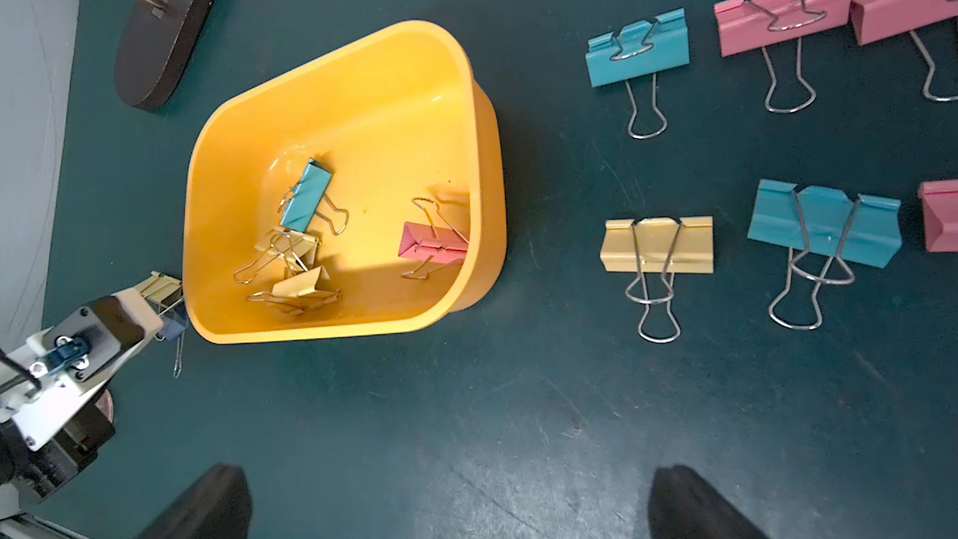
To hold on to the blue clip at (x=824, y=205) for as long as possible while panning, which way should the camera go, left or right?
right
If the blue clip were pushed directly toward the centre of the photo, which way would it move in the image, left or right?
left
